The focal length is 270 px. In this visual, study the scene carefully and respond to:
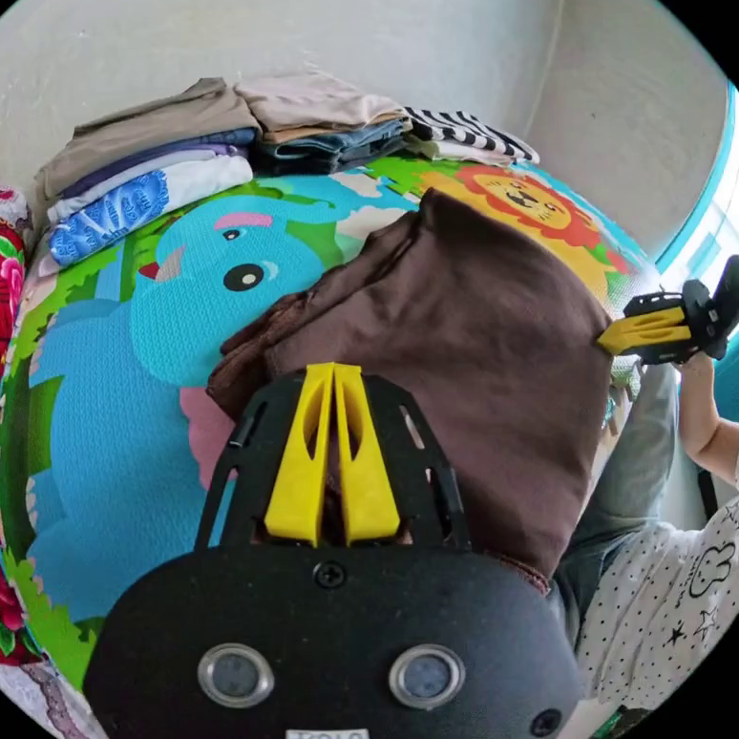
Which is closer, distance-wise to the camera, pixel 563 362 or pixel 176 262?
pixel 563 362

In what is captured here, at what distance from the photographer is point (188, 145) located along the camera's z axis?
0.35 m

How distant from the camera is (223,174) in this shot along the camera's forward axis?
0.42 metres

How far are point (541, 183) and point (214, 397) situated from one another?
46.96 inches

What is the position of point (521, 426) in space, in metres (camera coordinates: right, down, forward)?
(0.147, 0.054, 0.234)

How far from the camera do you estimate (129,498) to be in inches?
6.77

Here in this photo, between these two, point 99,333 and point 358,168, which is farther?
point 358,168

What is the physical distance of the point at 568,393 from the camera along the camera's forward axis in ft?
0.82

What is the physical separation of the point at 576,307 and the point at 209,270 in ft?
1.68

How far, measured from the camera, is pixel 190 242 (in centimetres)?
36.4

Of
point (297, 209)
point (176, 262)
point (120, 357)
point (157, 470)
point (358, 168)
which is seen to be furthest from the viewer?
point (358, 168)

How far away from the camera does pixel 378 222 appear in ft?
1.44

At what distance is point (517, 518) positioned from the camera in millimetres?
184

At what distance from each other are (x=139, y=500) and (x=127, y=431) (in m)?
0.08

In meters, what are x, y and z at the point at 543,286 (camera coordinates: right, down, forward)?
(0.224, -0.102, 0.293)

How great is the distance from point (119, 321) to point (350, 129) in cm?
62.0

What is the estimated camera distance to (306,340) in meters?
0.23

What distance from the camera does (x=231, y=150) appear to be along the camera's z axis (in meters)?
0.43

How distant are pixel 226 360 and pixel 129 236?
47.8 centimetres

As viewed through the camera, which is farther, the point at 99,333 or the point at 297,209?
the point at 297,209

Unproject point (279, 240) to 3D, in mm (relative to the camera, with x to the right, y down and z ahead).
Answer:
(-142, -210, 385)

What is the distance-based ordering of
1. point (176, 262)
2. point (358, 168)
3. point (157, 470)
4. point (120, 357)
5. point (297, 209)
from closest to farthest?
1. point (157, 470)
2. point (120, 357)
3. point (176, 262)
4. point (297, 209)
5. point (358, 168)

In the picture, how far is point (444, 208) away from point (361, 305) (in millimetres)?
241
